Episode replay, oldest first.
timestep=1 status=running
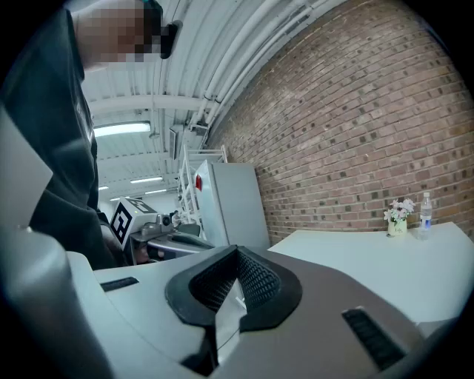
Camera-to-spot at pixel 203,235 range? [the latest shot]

The spot at pixel 203,235 sits about 127.4cm away.

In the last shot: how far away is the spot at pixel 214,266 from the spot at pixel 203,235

Roughly 135.8cm.

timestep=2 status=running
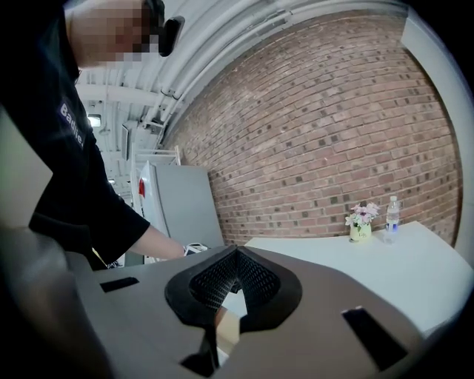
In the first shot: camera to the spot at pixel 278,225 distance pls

Roughly 110.0cm.

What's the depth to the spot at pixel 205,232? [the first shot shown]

That's 120.5cm.

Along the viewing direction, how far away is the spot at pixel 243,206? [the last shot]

Around 93.2cm.

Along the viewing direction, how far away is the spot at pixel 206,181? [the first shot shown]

I'd estimate 91.9cm.

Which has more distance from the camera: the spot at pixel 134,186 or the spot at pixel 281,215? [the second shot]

I'd go with the spot at pixel 134,186.

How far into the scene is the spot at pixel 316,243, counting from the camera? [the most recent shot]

Around 55.5cm.

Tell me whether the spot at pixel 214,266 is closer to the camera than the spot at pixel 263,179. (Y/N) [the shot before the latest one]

Y.

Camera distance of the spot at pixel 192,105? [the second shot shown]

Its depth is about 124.7cm.

